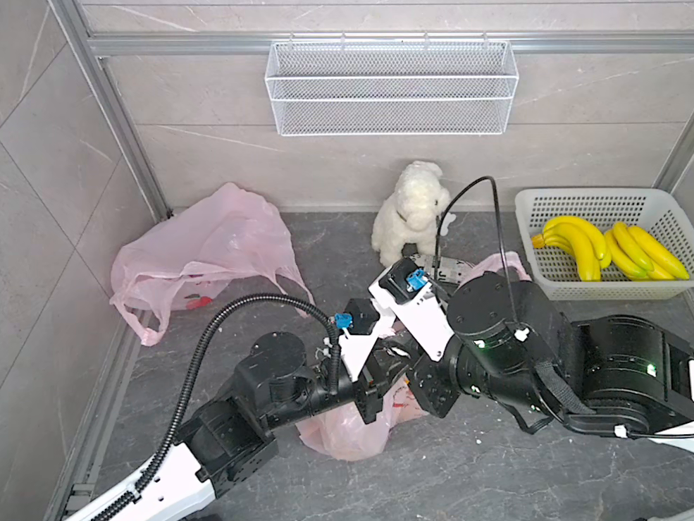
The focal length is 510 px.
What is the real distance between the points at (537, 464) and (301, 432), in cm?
39.7
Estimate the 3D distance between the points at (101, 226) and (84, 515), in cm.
70.4
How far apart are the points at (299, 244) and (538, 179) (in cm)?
58.1
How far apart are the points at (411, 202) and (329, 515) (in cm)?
55.9
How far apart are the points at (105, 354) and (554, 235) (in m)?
0.971
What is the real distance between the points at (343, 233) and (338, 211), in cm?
7.2
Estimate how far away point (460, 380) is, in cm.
45.7
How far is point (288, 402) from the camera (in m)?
0.537
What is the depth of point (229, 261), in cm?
104.4
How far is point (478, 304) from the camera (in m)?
0.385
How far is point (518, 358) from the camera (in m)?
0.380
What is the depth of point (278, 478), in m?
0.845
